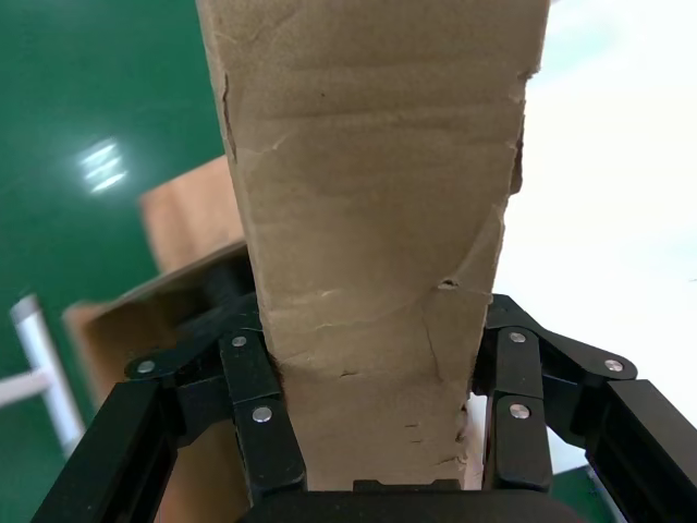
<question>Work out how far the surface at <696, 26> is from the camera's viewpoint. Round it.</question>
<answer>Approx. 53 cm.</answer>
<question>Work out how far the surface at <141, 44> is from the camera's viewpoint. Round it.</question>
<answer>Approx. 65 cm.</answer>
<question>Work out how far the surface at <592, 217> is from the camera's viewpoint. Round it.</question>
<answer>Approx. 55 cm.</answer>
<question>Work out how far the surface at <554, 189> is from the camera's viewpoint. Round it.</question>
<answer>Approx. 56 cm.</answer>
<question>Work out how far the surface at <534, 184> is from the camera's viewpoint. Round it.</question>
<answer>Approx. 56 cm.</answer>
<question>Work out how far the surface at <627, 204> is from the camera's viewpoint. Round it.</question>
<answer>Approx. 54 cm.</answer>
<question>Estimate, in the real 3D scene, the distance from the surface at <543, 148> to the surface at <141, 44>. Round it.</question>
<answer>Approx. 55 cm.</answer>
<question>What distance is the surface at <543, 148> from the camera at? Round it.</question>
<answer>Approx. 56 cm.</answer>
